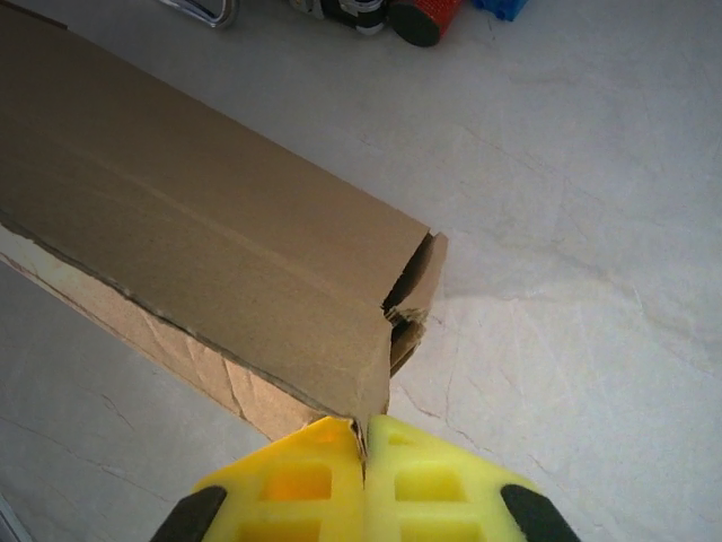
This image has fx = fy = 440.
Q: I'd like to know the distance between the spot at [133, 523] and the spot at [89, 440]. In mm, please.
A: 59 millimeters.
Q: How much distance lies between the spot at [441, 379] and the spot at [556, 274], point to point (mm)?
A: 93 millimeters.
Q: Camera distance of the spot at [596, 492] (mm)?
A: 241 millimeters.
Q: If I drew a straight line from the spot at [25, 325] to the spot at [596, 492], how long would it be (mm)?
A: 376 millimeters.
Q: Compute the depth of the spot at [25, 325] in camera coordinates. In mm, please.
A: 304 millimeters.
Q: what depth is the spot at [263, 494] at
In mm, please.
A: 66 millimeters.
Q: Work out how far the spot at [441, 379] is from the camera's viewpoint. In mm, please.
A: 262 millimeters.
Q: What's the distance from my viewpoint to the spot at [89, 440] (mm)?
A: 285 millimeters.
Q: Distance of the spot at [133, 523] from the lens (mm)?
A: 273 millimeters.
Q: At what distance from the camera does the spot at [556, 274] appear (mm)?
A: 263 millimeters.
